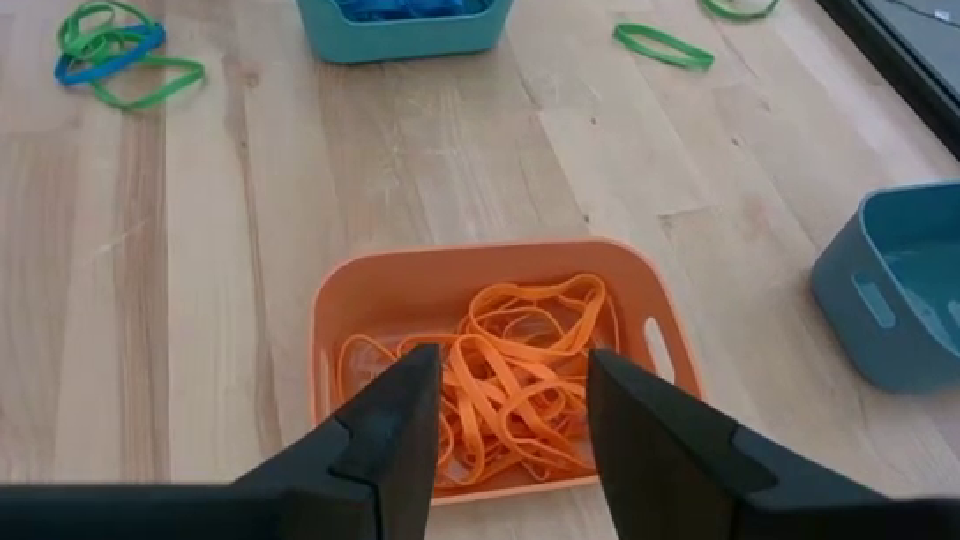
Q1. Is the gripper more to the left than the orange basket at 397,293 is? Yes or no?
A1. no

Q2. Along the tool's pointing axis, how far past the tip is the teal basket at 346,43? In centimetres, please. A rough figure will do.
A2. 30 centimetres

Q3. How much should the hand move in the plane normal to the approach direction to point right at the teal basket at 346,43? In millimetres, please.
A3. 88 millimetres left, 64 millimetres up

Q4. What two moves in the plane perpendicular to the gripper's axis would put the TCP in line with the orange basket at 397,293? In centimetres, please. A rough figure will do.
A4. 4 centimetres left, 5 centimetres down

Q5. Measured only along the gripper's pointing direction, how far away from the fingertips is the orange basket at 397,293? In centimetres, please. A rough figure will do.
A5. 15 centimetres

